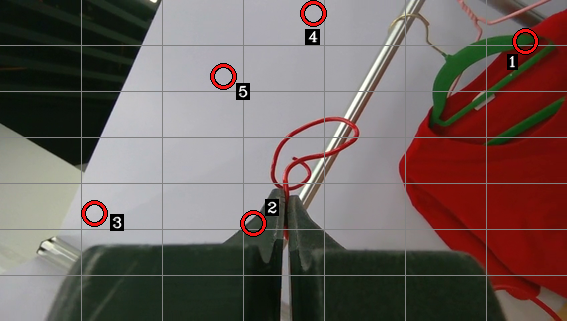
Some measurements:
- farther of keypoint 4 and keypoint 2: keypoint 4
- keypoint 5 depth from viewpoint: 0.531 metres
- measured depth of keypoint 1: 0.305 metres
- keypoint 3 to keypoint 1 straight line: 0.760 metres
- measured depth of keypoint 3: 0.599 metres
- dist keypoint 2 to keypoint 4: 0.489 metres
